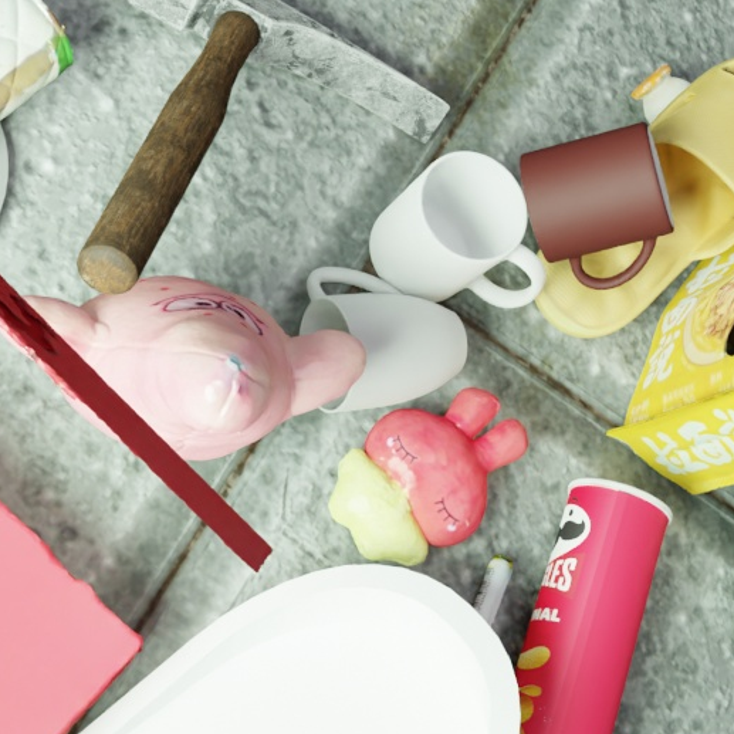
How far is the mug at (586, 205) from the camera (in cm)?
83.9
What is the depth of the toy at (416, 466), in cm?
80.9
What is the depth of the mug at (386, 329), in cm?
82.2
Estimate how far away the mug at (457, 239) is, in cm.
84.5
